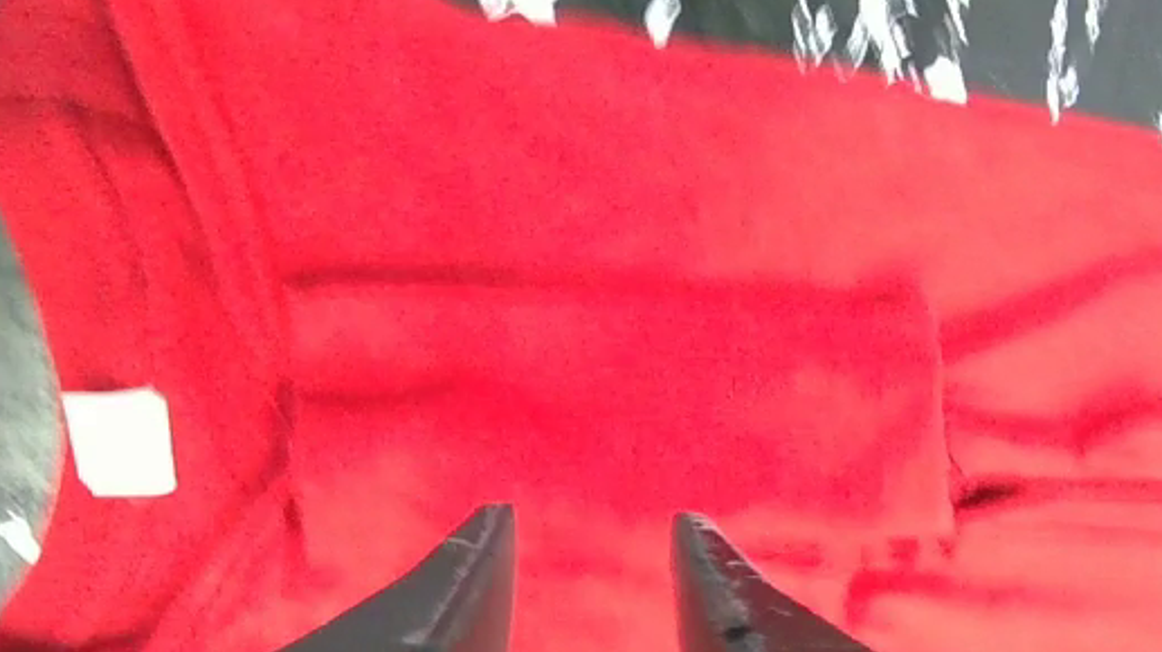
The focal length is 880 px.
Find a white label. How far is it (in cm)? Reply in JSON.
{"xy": [117, 430], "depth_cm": 22.7}
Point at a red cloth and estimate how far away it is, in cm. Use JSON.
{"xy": [432, 261], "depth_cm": 23.4}
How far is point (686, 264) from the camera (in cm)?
25.5
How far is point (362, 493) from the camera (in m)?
0.240
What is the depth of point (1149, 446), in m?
0.326
